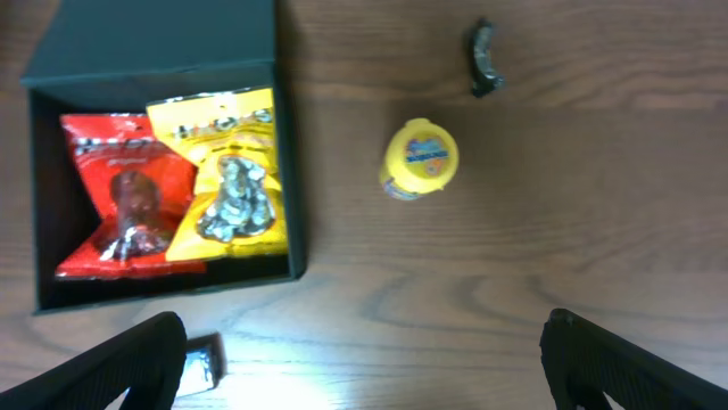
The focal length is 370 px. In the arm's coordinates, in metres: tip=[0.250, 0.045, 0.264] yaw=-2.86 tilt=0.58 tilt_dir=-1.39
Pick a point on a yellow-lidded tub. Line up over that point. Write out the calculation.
Yellow-lidded tub: at (421, 158)
Spot straight below the gripper: (343, 278)
Offset right in the image ≈ 0.058 m
Offset up in the image ≈ 0.097 m
Image right, in the arm's axes = (cos(yaw), sin(yaw)) = (cos(-2.86), sin(-2.86)) = (-0.961, -0.278)
Image up, in the arm's axes = (-sin(yaw), cos(yaw)) = (0.278, -0.961)
Move = offset right × image right + offset up × image up = 0.058 × (-0.961, -0.278) + 0.097 × (0.278, -0.961) = (-0.029, -0.109) m
Goal = tip + move = (0.250, 0.045) + (-0.029, -0.109) = (0.221, -0.064) m
Length of the move = √((-0.029)² + (-0.109)²) = 0.113 m
Lined up to begin with (within 0.02 m)? 0.113 ≥ 0.02, so no
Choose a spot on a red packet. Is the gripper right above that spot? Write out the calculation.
Red packet: at (138, 177)
Spot straight below the gripper: (343, 278)
Offset right in the image ≈ -0.178 m
Offset up in the image ≈ 0.088 m
Image right, in the arm's axes = (cos(yaw), sin(yaw)) = (cos(-2.86), sin(-2.86)) = (-0.961, -0.278)
Image up, in the arm's axes = (-sin(yaw), cos(yaw)) = (0.278, -0.961)
Move = offset right × image right + offset up × image up = -0.178 × (-0.961, -0.278) + 0.088 × (0.278, -0.961) = (0.196, -0.035) m
Goal = tip + move = (0.250, 0.045) + (0.196, -0.035) = (0.446, 0.010) m
Length of the move = √(0.196² + (-0.035)²) = 0.199 m
Lined up (within 0.02 m)? 0.199 ≥ 0.02, so no
